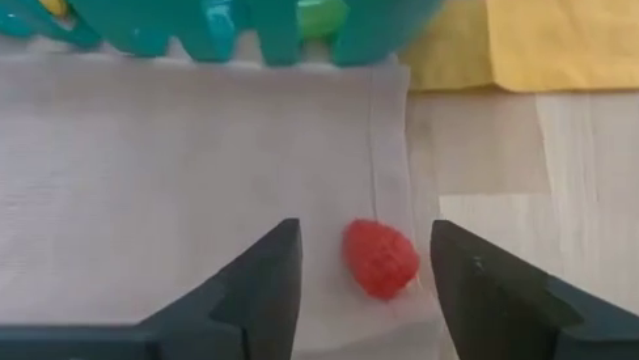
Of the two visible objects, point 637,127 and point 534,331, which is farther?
point 637,127

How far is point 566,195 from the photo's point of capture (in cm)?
16.7

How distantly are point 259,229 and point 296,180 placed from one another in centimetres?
2.3

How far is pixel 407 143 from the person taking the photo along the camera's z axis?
0.17 metres

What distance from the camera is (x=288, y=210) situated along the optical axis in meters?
0.16

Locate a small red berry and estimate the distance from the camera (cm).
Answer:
[381,259], 14.2 cm

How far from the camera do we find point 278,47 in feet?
0.50

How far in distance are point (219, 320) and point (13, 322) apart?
0.12 m

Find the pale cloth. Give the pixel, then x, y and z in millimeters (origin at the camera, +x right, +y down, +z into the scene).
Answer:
(98, 177), at (-81, -1, 156)

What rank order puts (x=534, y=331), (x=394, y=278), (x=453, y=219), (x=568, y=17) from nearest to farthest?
1. (x=534, y=331)
2. (x=394, y=278)
3. (x=453, y=219)
4. (x=568, y=17)

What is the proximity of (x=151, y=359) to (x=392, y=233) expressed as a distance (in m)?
0.12

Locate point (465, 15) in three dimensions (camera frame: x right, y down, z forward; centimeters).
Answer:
(6.0, -6.8, 17.6)

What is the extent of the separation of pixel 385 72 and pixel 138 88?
0.321 feet

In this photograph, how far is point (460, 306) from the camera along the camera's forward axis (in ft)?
0.29

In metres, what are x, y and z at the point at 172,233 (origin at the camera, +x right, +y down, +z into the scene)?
(-0.053, 0.019, 0.154)

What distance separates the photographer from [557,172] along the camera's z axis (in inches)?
6.64

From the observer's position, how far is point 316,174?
0.16m

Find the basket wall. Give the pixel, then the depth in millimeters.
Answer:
[203, 7], 124 millimeters

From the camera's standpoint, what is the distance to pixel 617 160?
0.17 meters

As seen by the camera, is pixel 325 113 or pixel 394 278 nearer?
pixel 394 278
